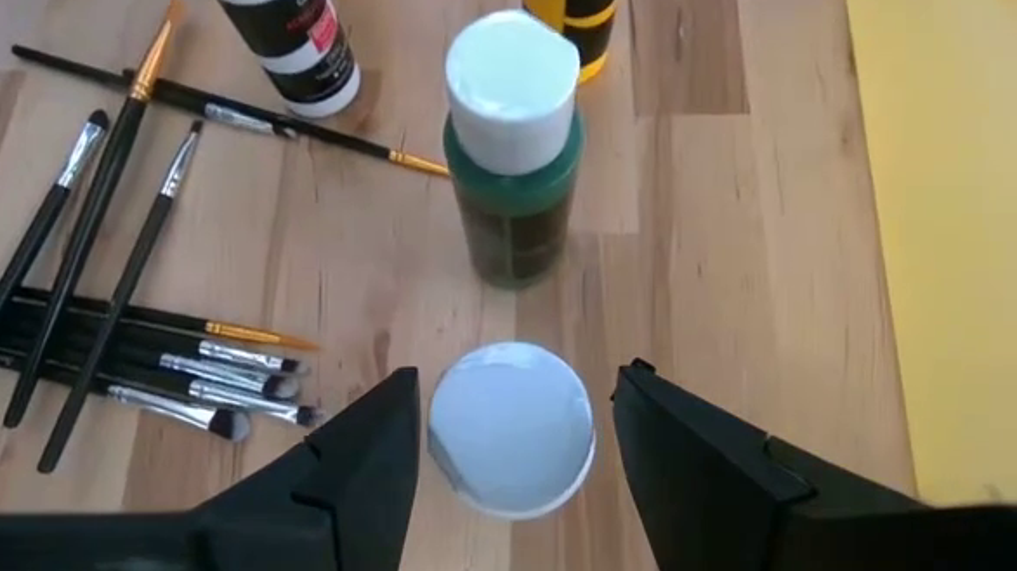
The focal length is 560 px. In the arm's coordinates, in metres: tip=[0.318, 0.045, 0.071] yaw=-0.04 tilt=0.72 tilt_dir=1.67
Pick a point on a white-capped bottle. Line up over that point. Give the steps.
White-capped bottle: at (509, 427)
Spot straight below the gripper: (528, 387)
Gap right in the picture: about -0.004 m
Gap up in the picture: about -0.008 m
Picture right, in the arm's axes = (cos(yaw), sin(yaw)) = (cos(-0.04), sin(-0.04)) = (0.999, -0.040)
Picture up, in the arm's axes = (-sin(yaw), cos(yaw)) = (0.040, 0.999)
Move = gap right * picture right + gap up * picture up = -0.004 * (0.999, -0.040) + (-0.008) * (0.040, 0.999) = (-0.004, -0.008) m
New position = tip + move = (0.318, 0.045) + (-0.004, -0.008) = (0.314, 0.037) m
Distance to move = sqrt((-0.004)^2 + (-0.008)^2) = 0.009 m
Lined up already (within 0.02 m)? 0.009 < 0.02, so yes
